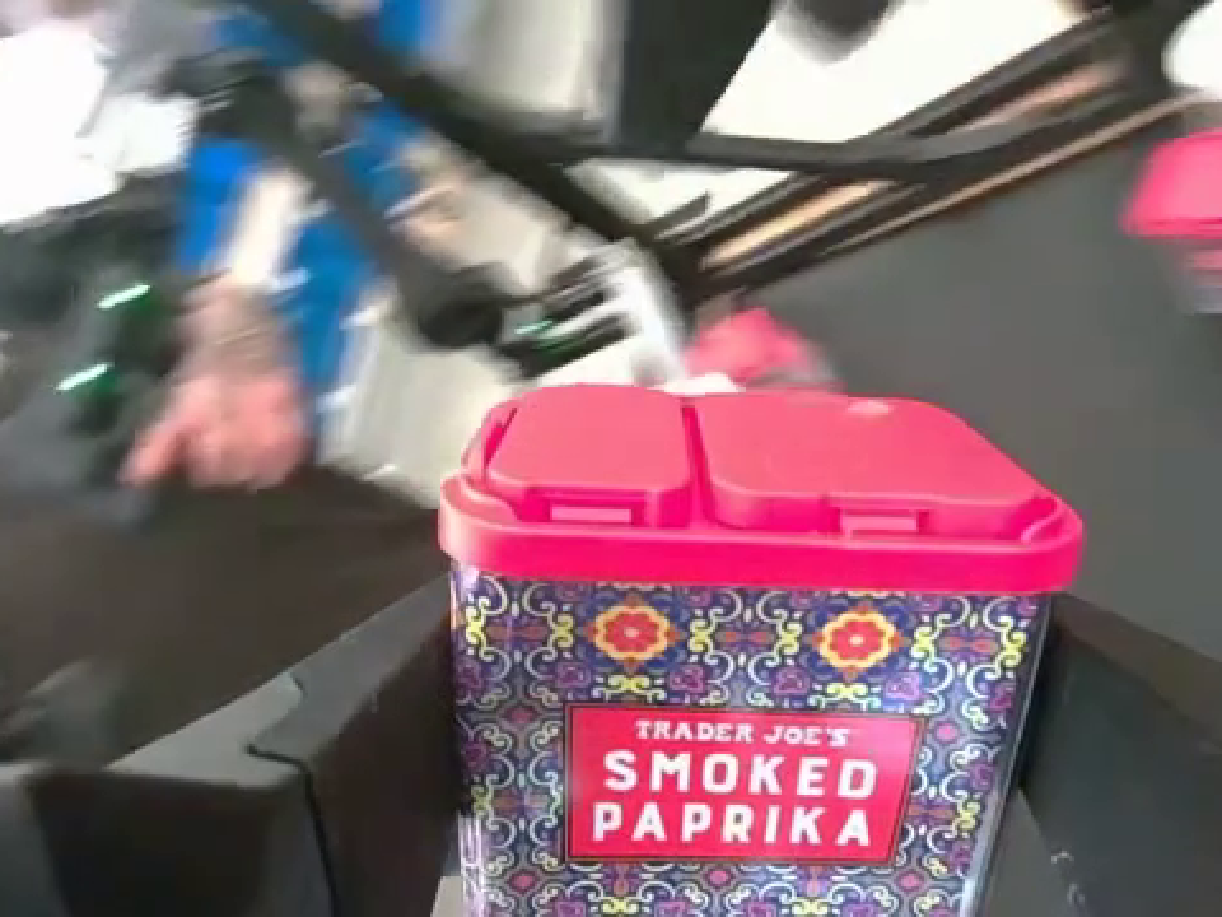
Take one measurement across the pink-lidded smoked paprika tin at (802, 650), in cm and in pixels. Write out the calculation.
Actual size ≈ 5.9 cm
Edges: (454, 650), (1039, 650)
Size in the image = 1039 − 454 = 585 px
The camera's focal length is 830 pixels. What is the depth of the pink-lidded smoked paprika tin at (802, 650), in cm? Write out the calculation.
Distance from the camera = focal length × actual size ÷ size in the image = 830 × 5.9 ÷ 585 = 8.4 cm
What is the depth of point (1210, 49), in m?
0.35
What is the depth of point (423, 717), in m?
0.08
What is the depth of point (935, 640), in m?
0.08
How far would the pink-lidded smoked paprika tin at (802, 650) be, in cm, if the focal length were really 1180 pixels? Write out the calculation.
Distance from the camera = focal length × actual size ÷ size in the image = 1180 × 5.9 ÷ 585 = 11.9 cm
